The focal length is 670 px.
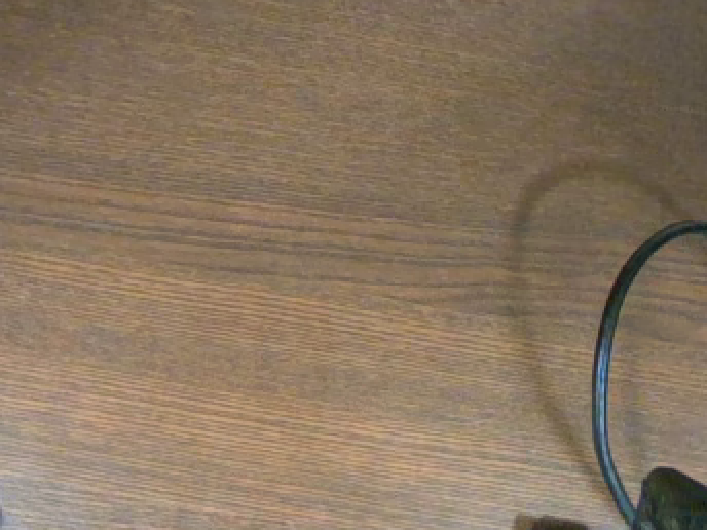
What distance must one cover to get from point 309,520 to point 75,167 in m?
0.185

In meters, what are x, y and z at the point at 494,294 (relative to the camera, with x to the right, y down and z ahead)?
(0.062, 0.013, 0.300)

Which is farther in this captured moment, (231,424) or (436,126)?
(436,126)

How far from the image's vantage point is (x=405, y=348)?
0.965ft

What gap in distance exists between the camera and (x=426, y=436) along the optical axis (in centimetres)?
29.1

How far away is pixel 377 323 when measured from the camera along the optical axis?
29.4cm

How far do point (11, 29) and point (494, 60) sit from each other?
0.728 feet

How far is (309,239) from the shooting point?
0.296 meters

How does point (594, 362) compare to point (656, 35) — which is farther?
point (656, 35)

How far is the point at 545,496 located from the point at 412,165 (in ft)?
0.513

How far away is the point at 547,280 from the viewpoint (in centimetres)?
30.2

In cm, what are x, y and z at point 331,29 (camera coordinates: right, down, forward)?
(-1.0, -10.9, 30.7)

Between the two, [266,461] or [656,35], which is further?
[656,35]

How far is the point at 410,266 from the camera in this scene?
298 millimetres

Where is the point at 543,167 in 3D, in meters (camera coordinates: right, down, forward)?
(0.086, -0.045, 0.308)

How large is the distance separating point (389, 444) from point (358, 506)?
0.029 metres

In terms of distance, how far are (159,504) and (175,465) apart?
0.057ft

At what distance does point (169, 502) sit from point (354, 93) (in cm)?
19.7

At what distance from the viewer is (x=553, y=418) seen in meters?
0.296

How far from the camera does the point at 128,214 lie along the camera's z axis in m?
0.291

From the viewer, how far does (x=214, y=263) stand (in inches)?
11.49
